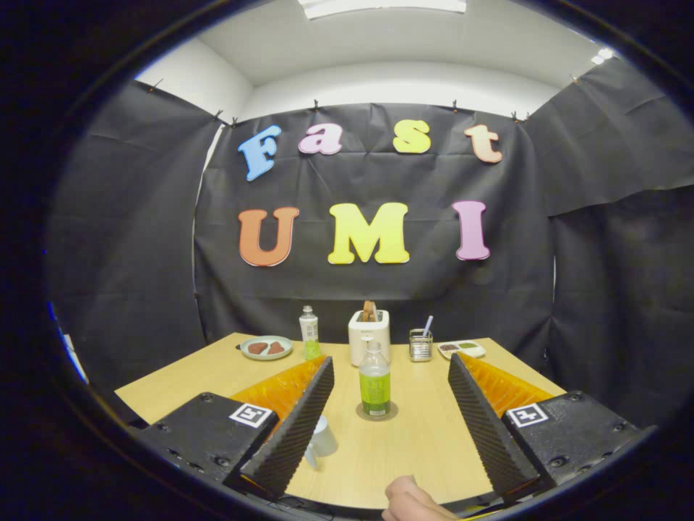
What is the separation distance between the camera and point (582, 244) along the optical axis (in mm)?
581

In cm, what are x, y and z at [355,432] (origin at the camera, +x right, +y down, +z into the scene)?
(-0.9, 38.8, 33.8)

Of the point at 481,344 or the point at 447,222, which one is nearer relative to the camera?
the point at 481,344

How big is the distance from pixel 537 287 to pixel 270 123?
174.0 centimetres

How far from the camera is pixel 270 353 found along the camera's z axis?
0.725 metres

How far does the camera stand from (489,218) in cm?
87.1

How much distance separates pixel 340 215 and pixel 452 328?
742 mm

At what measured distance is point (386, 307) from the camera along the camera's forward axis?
3.066 feet

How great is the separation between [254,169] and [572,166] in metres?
1.538

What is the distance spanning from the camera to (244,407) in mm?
74

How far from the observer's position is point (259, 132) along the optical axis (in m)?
1.089

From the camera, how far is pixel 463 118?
0.924 metres

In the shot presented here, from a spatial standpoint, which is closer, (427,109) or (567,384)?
(567,384)

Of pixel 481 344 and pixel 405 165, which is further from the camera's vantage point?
pixel 405 165

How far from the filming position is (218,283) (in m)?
1.038

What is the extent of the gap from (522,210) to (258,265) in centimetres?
126.3

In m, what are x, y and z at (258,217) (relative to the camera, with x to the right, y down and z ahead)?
(-0.433, -0.232, 1.046)

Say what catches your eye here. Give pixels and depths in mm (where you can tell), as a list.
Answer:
- pale translucent cup [320, 438]
- tray [462, 348]
- round dark coaster [393, 413]: 397 mm
- clear bottle [374, 382]
- wooden table [424, 441]
- small wire holder [421, 345]
